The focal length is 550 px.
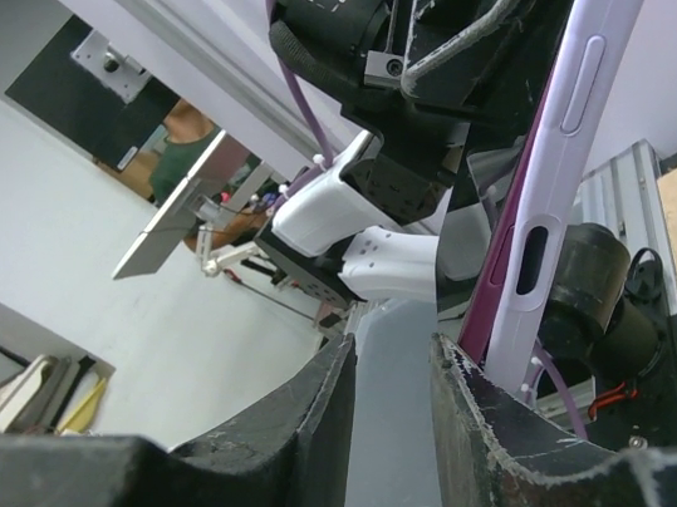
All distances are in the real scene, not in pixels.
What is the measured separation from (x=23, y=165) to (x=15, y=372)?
3.124 ft

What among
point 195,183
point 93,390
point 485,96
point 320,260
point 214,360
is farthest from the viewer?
point 214,360

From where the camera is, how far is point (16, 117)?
2806 mm

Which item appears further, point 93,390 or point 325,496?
point 93,390

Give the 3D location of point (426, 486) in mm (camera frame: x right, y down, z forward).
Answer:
(93, 245, 556)

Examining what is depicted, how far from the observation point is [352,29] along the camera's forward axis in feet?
0.848

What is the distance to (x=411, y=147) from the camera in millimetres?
311

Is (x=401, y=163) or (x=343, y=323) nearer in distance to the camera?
(x=401, y=163)

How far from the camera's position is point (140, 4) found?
653mm

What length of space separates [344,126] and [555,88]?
64.4 centimetres

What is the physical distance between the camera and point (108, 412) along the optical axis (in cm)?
235.6

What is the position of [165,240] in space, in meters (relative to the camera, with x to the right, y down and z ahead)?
(-0.375, -0.027, 1.239)

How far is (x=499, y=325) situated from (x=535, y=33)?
3.28 inches

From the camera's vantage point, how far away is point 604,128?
2.043 ft

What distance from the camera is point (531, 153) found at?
10.9 cm

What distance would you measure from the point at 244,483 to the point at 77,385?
2584 millimetres

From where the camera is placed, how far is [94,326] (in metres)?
2.509

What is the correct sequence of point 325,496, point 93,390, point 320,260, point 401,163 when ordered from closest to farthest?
point 325,496, point 401,163, point 320,260, point 93,390

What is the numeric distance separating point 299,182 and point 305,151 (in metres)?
0.240

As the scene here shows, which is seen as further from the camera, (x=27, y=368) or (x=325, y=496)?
(x=27, y=368)

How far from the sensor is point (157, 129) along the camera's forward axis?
3.703ft

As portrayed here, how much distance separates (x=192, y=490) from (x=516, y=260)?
0.096 m

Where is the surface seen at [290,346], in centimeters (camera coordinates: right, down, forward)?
(-25.7, 52.0, 305.0)
